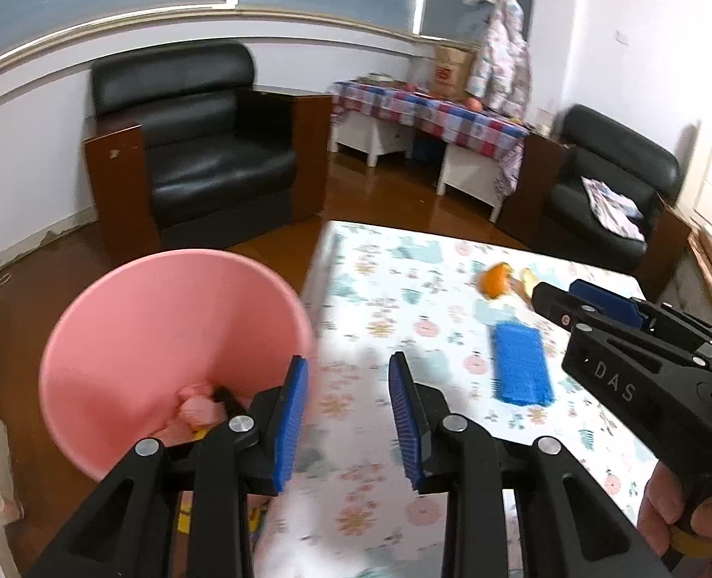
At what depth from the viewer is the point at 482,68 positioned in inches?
53.20

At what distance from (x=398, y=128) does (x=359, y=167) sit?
1.317 feet

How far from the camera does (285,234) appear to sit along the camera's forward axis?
4.098 ft

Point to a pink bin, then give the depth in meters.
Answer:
(160, 344), 0.299 meters

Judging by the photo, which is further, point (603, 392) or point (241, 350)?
point (241, 350)

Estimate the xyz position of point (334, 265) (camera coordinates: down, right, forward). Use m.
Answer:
(-0.025, -0.022, 0.335)

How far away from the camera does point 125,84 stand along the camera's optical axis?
0.839m

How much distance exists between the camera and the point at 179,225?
906 mm

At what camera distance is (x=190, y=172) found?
2.848 ft

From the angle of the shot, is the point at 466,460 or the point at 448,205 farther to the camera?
the point at 448,205

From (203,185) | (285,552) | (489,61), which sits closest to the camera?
(285,552)

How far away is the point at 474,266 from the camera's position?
1.230 feet

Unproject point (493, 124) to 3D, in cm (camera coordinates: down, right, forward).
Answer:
(-78.9, 66.7, 129.7)

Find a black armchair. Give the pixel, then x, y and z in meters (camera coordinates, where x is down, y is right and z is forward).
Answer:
(201, 146), at (-0.551, -0.596, 1.050)

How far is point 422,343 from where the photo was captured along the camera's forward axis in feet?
0.921

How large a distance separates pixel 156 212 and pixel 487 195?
1.510 metres

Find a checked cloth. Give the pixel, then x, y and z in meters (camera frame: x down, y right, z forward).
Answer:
[430,112], at (-0.935, 0.403, 1.489)

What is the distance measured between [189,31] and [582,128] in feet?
7.020

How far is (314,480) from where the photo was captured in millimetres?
174

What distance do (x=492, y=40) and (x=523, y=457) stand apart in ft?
6.410
